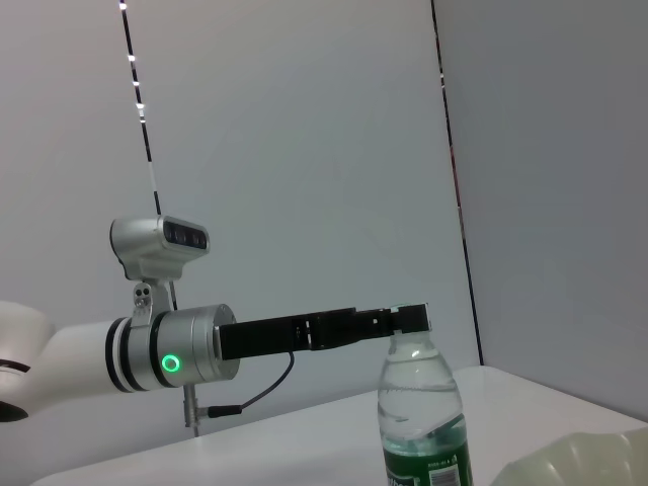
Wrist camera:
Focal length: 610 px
Prompt: Tell me the distance between the spot at pixel <612, 97> and the upright bottle @ <423, 415>. Answer in millimetres.
Response: Roughly 369 millimetres in a straight line.

Prompt: how far between the spot at pixel <5, 294> and the spot at pixel <449, 446>
Answer in millimetres.
Response: Around 560 millimetres.

Prompt: Answer this for the image: the spot at pixel <564, 104> closer to the camera than the upright bottle @ <423, 415>? True or false?
Response: false

